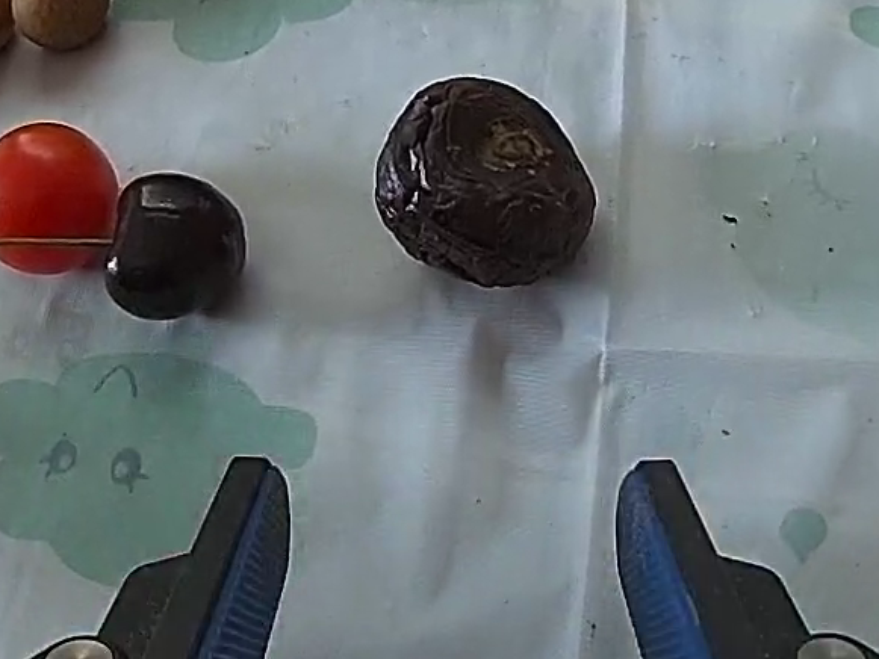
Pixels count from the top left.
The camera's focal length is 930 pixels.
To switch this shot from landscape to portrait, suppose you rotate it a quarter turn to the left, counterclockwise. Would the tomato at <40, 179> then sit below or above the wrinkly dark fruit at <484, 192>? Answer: below
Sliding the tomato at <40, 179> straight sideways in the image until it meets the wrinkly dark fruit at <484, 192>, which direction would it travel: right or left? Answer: right
